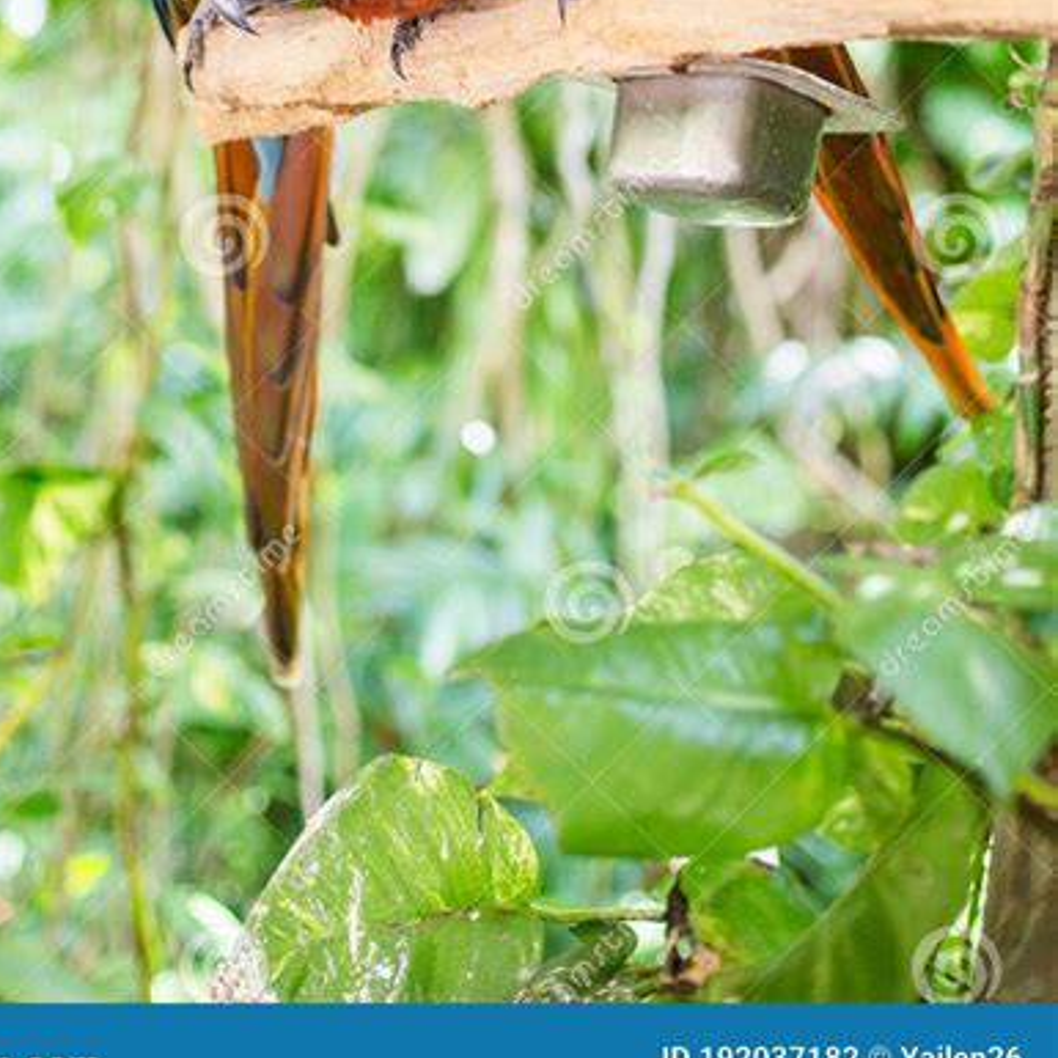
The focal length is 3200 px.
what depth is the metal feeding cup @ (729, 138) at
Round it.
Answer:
198 cm.
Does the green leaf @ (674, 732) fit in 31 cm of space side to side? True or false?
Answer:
True.
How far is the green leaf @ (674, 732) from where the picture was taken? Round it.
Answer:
205 cm.
